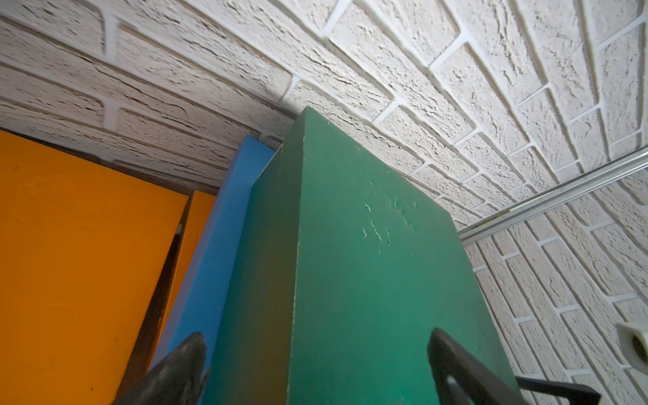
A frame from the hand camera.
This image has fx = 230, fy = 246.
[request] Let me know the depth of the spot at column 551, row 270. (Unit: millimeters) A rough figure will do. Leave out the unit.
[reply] 584
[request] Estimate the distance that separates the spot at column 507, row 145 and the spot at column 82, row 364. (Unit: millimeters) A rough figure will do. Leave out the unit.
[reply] 668
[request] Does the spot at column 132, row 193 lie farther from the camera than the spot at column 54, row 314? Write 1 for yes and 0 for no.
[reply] 1
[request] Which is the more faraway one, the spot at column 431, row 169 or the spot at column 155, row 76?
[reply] spot at column 431, row 169
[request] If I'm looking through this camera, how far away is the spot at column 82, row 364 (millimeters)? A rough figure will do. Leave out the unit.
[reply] 214
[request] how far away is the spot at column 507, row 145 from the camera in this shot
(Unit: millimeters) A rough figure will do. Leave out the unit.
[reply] 430
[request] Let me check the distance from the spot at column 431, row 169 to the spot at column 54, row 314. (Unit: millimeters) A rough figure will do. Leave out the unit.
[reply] 568
